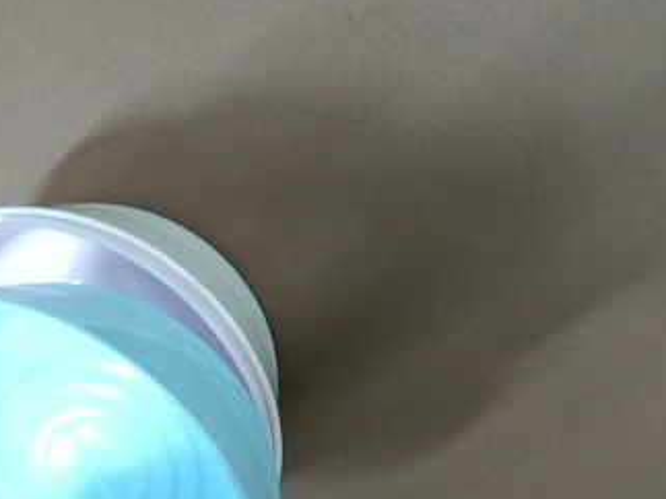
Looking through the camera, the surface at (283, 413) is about 24cm away.
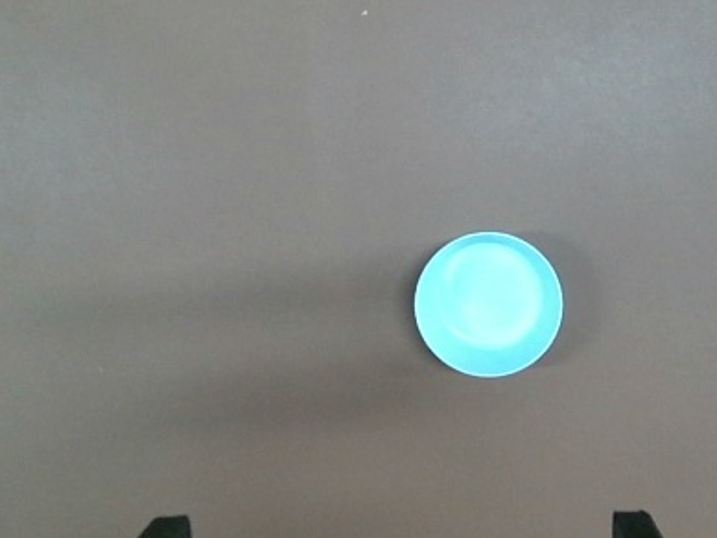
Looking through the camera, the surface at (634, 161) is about 58cm away.
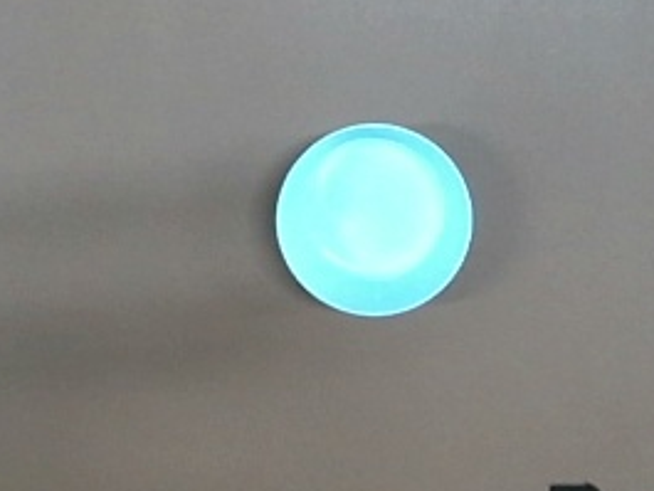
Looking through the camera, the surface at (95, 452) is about 68cm away.
